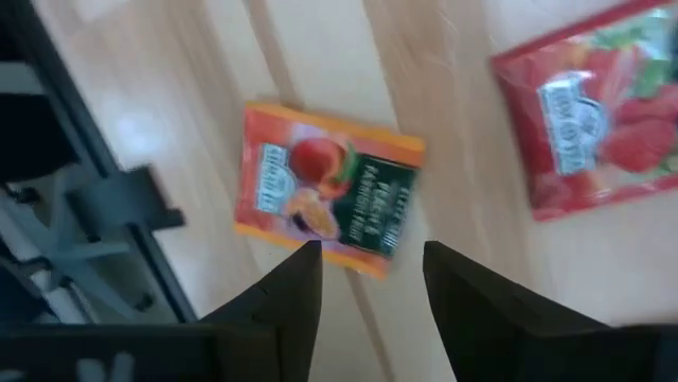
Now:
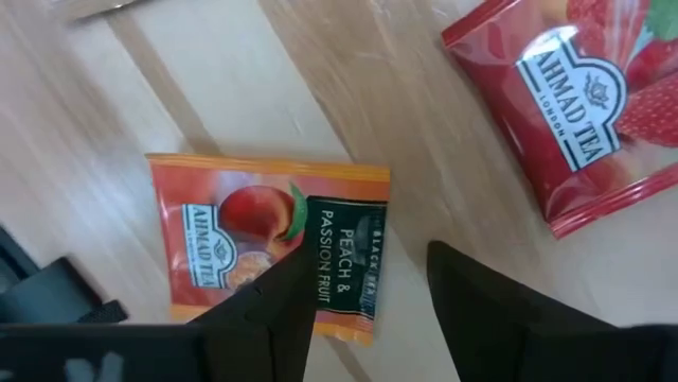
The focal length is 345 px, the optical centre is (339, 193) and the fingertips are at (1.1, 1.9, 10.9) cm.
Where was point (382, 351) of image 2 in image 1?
[391, 286]
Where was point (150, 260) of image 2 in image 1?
[218, 178]
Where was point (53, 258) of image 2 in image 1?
[136, 164]
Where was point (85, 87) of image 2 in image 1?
[207, 39]
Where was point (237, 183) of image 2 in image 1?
[308, 134]
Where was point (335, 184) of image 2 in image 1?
[381, 146]
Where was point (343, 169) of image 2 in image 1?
[391, 136]
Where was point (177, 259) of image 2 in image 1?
[245, 182]
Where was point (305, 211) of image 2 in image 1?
[353, 164]
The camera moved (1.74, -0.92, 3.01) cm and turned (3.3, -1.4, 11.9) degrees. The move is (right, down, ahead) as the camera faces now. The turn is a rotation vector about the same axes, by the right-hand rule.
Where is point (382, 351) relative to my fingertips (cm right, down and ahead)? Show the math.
Match in image 1: (391, 286)
Lens distortion: small
Corrected for the turn = (391, 286) rotated by (-3.3, 1.4, -11.9) degrees = (421, 294)
Parallax in y = 294 − 351 = -57 px
Pixels from centre = 294 − 193 = 101 px
Depth = (focal length × move down − pixels from centre × move ahead) / parallax = (345 × (-0.92) − 101 × 3.01) / (-57) = (-317.4 − 304.01) / (-57) = -621.41 / (-57) = 10.9 cm
Right of the camera = (x − centre x) × depth / focal length = (382 − 339) × 10.9 / 345 = 1.4 cm
Down from the camera = (y − centre y) × depth / focal length = (351 − 193) × 10.9 / 345 = 5.0 cm
From the fingertips = (right, down, depth) − fingertips = (1.4, 5.0, 10.9) − (1.1, 1.9, 10.9) = (0.3, 3.1, 0.0) cm
Between the fingers? no
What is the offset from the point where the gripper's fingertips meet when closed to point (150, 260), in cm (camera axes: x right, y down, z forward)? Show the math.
Match in image 1: (218, 178)
Lens distortion: small
Corrected for the turn = (218, 178) rotated by (-3.3, 1.4, -11.9) degrees = (229, 222)
Parallax in x = 229 − 150 = 79 px
Pixels from centre = 229 − 339 = -110 px
Depth = (focal length × move right − pixels from centre × move ahead) / parallax = (345 × 1.74 − (-110) × 3.01) / 79 = (600.3 − (-331.1)) / 79 = 931.4 / 79 = 11.8 cm
Right of the camera = (x − centre x) × depth / focal length = (150 − 339) × 11.8 / 345 = -6.5 cm
Down from the camera = (y − centre y) × depth / focal length = (260 − 193) × 11.8 / 345 = 2.3 cm
From the fingertips = (right, down, depth) − fingertips = (-6.5, 2.3, 11.8) − (1.1, 1.9, 10.9) = (-7.6, 0.4, 0.9) cm
Between the fingers? no
